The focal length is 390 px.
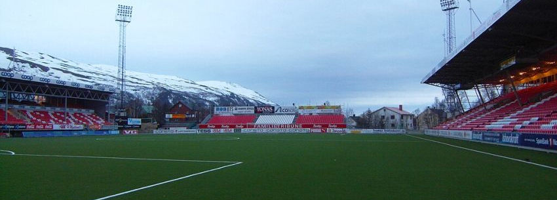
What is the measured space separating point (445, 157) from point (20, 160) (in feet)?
61.0

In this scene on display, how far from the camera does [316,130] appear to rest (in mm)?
72062

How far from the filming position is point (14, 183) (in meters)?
10.2

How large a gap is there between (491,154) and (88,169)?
60.0 feet

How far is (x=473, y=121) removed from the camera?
44000mm

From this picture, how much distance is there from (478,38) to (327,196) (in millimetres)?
24386

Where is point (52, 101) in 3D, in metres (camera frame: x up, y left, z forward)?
(-0.21, 36.25, 63.41)

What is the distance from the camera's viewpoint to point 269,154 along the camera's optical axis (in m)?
20.3

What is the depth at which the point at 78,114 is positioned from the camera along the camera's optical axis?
65438mm

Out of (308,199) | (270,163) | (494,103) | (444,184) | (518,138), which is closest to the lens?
(308,199)

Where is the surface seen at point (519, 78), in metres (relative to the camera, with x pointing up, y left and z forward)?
(2.50, -27.79, 45.56)

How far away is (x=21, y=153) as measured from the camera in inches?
821

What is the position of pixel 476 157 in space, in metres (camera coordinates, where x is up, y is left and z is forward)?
(-2.65, -9.21, 18.34)

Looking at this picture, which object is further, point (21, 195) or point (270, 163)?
point (270, 163)

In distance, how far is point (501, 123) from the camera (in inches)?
1377

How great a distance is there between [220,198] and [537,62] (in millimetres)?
33384

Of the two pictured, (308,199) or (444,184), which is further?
(444,184)

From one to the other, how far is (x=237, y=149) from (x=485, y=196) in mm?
17541

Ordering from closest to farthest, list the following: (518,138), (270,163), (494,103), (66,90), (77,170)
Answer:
(77,170) → (270,163) → (518,138) → (494,103) → (66,90)

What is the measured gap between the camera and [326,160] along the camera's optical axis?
55.4 feet

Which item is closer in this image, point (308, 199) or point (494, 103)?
point (308, 199)

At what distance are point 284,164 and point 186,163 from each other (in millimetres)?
3843

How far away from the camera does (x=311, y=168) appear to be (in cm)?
1368
